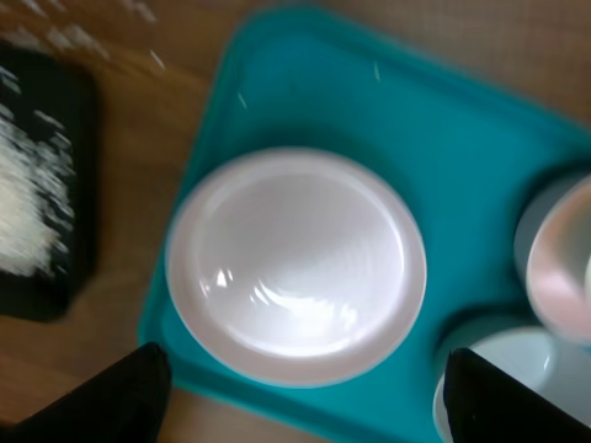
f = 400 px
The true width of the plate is 18.6 cm.
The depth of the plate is 29.7 cm.
